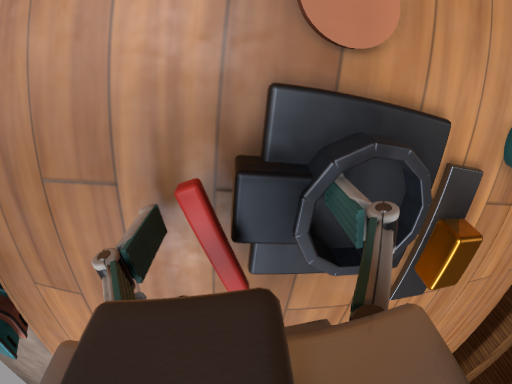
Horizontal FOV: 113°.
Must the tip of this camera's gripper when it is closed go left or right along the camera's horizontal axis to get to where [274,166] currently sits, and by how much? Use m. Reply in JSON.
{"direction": "right", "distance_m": 0.022}

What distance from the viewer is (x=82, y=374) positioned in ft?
0.073

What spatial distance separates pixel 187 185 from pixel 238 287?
0.080m

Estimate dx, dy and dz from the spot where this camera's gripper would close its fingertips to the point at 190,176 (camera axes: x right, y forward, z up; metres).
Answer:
(-0.039, 0.016, 0.023)

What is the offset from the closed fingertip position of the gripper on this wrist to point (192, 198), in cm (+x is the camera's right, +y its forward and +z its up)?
(-2.3, -3.9, 0.8)

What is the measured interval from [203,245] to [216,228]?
0.56 inches

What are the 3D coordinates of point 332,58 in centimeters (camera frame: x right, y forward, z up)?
(5.2, 15.7, 9.1)

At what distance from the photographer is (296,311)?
0.275 m

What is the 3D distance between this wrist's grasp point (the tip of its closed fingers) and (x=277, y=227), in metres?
0.027

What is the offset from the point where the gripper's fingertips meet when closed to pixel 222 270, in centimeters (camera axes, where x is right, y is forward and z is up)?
(-1.1, -1.4, -3.8)

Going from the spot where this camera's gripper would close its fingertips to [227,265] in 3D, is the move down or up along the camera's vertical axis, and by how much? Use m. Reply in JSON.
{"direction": "down", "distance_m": 0.034}

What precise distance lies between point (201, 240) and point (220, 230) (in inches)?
0.50

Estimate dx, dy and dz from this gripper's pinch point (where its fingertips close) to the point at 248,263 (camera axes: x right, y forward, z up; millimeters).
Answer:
(3, 49, -51)

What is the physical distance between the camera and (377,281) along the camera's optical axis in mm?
83

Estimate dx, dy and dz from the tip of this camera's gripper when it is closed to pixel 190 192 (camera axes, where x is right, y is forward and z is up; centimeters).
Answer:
(-2.4, -4.0, 1.1)

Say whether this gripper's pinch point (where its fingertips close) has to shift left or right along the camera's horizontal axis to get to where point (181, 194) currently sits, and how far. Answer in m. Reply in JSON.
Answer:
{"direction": "left", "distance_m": 0.029}

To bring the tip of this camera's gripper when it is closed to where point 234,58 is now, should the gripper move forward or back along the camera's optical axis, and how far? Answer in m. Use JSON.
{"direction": "back", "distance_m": 0.019}

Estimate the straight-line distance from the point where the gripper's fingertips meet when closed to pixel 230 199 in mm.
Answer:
30

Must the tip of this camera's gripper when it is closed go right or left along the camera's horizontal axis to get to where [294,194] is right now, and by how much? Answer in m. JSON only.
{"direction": "right", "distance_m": 0.034}

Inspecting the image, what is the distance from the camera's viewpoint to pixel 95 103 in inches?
6.11
